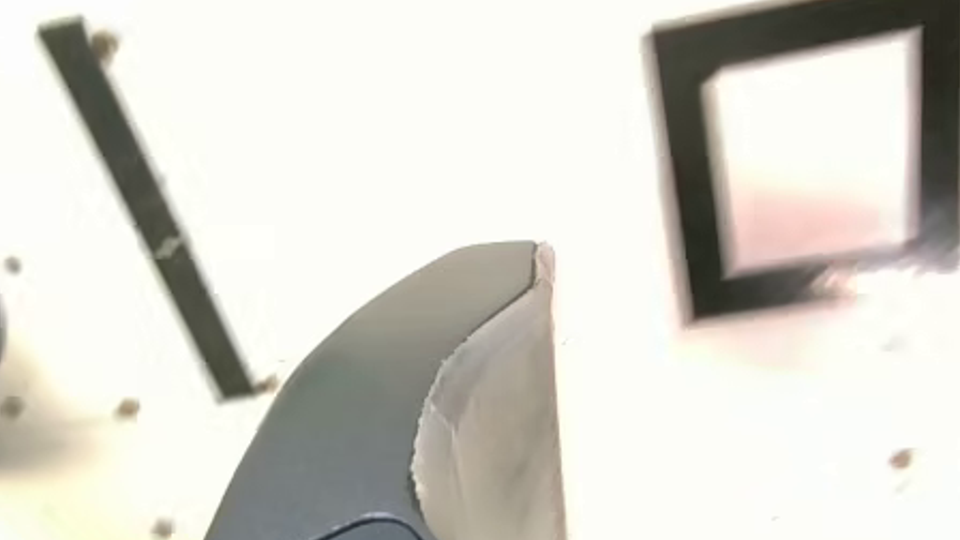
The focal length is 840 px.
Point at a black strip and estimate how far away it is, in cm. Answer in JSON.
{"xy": [65, 37], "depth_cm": 26.6}
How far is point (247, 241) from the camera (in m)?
0.299
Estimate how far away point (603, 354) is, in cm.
31.5
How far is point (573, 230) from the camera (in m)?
0.290
